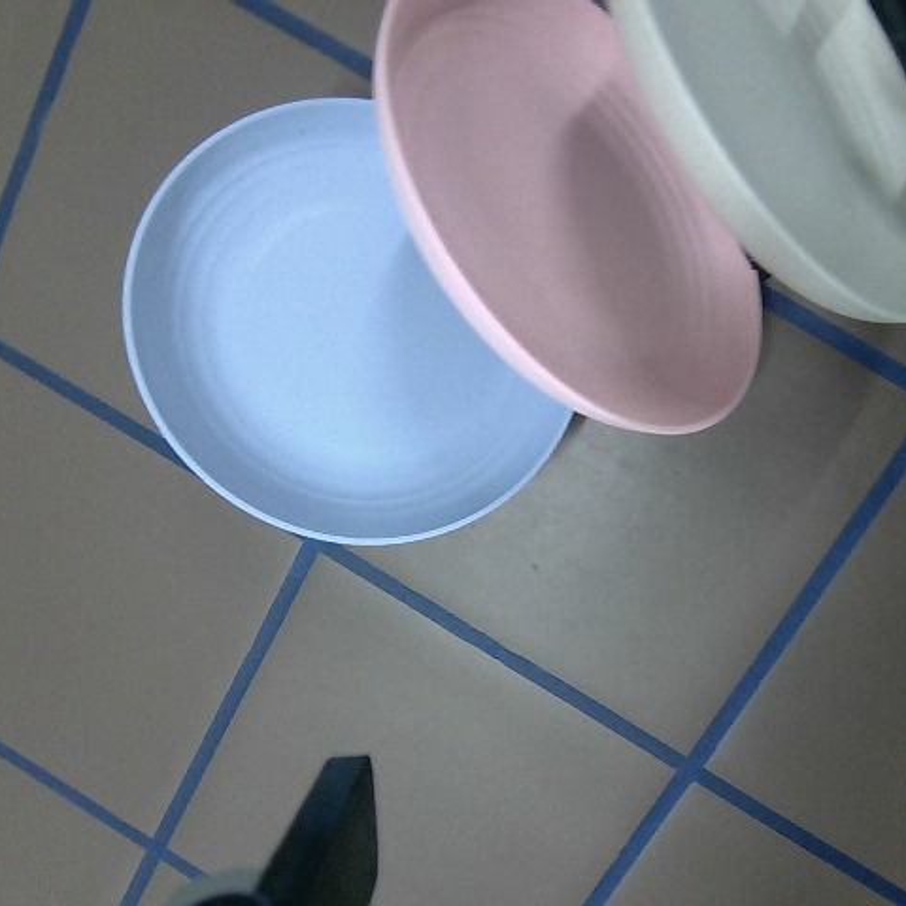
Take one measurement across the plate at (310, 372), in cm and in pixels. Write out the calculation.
True size ~ 19.6 cm
Edges: (192, 151), (437, 532)
Size in pixels = sqrt((437 - 192)**2 + (532 - 151)**2) = 453 px
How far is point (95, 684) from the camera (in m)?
0.531
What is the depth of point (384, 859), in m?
0.524
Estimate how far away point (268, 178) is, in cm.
40.5
